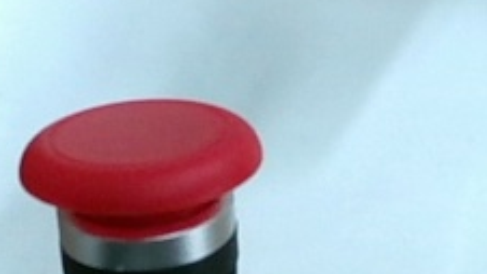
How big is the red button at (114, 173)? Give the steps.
Actual size ≈ 3.9 cm
Edges: (27, 189), (258, 147)
Apparent size = √((258 − 27)² + (189 − 147)²) = 235 px
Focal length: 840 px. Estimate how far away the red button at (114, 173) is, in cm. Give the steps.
Distance from the camera = focal length × actual size / apparent size = 840 × 3.9 / 235 = 13.9 cm
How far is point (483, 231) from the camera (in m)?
0.249
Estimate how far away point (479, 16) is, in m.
0.221
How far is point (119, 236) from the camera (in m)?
0.134
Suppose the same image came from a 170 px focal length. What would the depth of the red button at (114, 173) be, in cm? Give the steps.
Distance from the camera = focal length × actual size / apparent size = 170 × 3.9 / 235 = 2.8 cm
